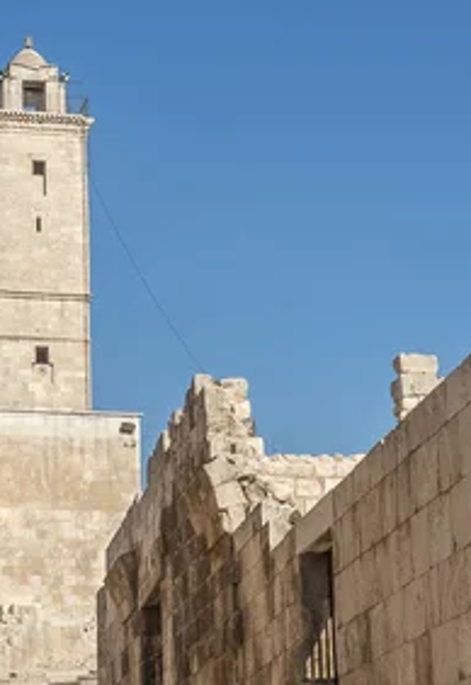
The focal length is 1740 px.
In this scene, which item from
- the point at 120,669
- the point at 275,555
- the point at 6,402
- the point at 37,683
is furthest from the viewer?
the point at 6,402

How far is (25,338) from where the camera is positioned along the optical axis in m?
45.7

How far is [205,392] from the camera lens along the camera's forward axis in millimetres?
12967

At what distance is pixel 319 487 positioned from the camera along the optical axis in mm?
18294

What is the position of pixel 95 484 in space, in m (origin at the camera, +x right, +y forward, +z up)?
(-2.87, 35.72, -2.92)

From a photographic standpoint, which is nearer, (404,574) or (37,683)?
(404,574)

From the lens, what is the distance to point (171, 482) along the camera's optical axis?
14.1m

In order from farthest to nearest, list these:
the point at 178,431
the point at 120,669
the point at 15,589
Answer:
the point at 15,589 > the point at 120,669 > the point at 178,431

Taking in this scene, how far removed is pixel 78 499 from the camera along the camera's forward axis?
35.5m

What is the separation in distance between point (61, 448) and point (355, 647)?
27.0m

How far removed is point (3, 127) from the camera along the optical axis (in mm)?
47075

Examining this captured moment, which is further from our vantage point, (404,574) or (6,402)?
(6,402)

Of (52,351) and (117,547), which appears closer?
(117,547)

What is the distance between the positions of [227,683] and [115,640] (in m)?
5.67

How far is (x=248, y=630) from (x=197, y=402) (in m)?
2.41

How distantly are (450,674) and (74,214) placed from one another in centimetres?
4013

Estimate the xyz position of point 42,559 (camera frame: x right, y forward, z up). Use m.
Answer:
(-3.90, 35.04, -4.40)

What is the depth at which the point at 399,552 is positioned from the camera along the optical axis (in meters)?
8.17

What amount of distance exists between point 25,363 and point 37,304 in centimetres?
168

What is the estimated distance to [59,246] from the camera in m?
46.6

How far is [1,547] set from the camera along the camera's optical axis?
34.9 meters

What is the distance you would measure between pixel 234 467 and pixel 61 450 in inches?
927

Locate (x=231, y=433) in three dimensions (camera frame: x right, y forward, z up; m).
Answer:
(-0.03, 12.73, -0.67)
